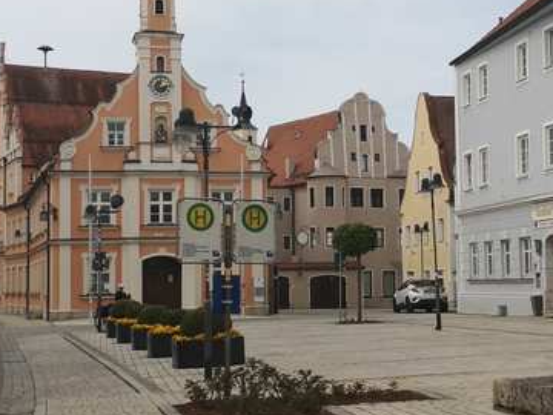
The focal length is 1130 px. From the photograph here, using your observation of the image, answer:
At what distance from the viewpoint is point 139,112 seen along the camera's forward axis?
5838cm

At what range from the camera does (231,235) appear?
52.3 ft

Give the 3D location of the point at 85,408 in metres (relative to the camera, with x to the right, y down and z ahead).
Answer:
(-2.39, 2.51, 14.36)

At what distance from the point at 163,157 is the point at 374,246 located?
13.0m

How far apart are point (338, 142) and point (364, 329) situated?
39.7m

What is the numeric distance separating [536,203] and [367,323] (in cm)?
716

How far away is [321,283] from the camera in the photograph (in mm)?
73101

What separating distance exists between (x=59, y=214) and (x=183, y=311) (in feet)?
113

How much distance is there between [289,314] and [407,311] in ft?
34.5

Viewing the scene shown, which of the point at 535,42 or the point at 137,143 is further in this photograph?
the point at 137,143

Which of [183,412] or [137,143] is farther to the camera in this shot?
[137,143]

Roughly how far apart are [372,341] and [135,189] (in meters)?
32.1

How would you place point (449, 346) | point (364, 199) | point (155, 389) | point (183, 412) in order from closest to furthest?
point (183, 412), point (155, 389), point (449, 346), point (364, 199)

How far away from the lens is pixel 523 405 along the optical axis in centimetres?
1132

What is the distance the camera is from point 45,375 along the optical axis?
20.4 m

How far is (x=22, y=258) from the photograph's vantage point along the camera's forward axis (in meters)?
69.2

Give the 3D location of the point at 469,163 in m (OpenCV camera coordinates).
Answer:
(7.83, -1.78, 45.61)

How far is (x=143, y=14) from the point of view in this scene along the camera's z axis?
59.2 metres

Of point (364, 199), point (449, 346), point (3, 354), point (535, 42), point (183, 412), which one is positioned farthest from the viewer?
point (364, 199)

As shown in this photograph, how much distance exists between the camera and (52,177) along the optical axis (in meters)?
56.9

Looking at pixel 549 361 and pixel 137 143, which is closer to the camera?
pixel 549 361

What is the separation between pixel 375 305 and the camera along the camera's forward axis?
71465 millimetres

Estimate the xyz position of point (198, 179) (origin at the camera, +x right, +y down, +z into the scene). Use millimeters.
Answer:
(-3974, -1464, 58556)
